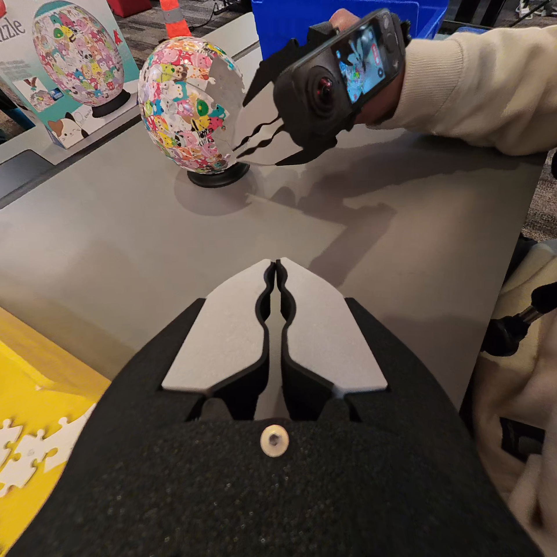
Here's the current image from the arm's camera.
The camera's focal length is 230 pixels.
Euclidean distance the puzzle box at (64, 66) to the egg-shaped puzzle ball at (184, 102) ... 299 millimetres
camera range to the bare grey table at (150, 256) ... 270 millimetres
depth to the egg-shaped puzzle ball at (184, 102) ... 222 millimetres
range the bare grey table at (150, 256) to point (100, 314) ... 78 millimetres
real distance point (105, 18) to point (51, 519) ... 591 millimetres
